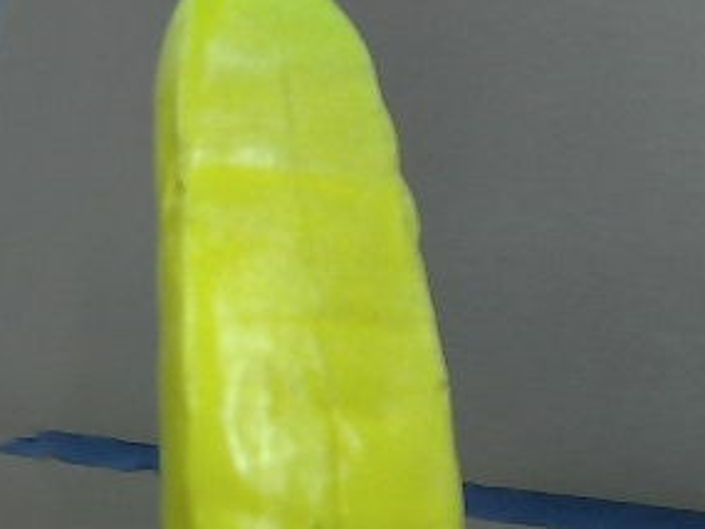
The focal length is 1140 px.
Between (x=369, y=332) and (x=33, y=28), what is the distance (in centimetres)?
32.8

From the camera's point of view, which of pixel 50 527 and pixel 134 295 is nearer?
pixel 50 527

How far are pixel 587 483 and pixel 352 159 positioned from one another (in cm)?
20.6

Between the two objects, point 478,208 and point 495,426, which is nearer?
point 495,426

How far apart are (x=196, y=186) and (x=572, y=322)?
226 millimetres

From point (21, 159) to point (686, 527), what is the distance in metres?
0.252

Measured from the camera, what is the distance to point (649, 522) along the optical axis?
0.327 meters

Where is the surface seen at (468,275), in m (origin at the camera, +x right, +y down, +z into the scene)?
(0.035, 0.004, 0.362)

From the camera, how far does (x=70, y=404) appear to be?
369 millimetres

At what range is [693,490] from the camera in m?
0.328

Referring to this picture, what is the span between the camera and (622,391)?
34.1 centimetres

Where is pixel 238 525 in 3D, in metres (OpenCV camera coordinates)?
(-0.012, 0.029, 0.125)

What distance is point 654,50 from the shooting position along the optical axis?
0.378 meters

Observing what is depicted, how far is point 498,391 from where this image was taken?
0.347 metres

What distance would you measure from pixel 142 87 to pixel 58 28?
46 mm

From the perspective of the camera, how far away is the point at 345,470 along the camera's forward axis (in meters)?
0.130

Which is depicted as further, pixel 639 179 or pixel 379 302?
pixel 639 179

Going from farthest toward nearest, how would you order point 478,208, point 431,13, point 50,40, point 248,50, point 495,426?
1. point 50,40
2. point 431,13
3. point 478,208
4. point 495,426
5. point 248,50

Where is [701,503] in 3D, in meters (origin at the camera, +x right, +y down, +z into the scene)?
(0.094, 0.066, 0.327)

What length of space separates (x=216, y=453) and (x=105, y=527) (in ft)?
0.791

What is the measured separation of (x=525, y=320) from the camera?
354 millimetres

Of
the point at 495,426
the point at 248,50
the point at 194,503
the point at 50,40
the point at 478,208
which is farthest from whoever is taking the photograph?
the point at 50,40

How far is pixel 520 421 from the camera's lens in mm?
342
